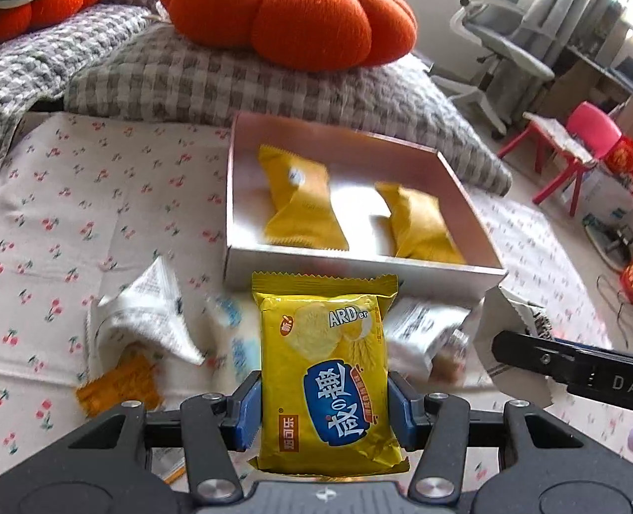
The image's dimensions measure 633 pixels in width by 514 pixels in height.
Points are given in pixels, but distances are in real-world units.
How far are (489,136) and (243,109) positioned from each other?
5.501ft

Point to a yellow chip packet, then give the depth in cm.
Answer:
(326, 379), 13.4 cm

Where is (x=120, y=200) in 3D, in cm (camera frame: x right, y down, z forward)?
(-17.9, -5.5, 30.3)

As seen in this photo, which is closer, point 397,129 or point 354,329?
point 354,329

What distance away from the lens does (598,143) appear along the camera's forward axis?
125.1 cm

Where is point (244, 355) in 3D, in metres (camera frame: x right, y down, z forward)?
(-0.045, 0.060, 0.219)

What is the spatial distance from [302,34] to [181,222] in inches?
9.55

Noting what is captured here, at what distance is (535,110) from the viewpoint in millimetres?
1891

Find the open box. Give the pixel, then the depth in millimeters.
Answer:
(358, 267), 272 millimeters

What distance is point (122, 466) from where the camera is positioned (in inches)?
2.25

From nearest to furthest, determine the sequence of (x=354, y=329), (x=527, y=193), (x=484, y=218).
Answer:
(x=354, y=329) → (x=484, y=218) → (x=527, y=193)

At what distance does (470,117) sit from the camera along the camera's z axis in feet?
5.892

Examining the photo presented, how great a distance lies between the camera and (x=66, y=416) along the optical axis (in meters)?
0.175

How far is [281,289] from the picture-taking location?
0.521 ft

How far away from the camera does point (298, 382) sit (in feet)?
0.439

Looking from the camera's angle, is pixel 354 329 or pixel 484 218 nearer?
pixel 354 329

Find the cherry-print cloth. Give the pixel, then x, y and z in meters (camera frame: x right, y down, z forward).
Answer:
[30,255], at (-0.234, -0.008, 0.237)

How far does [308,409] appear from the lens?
12.9 centimetres

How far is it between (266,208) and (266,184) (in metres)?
0.036

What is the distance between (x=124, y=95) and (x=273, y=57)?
6.97 inches
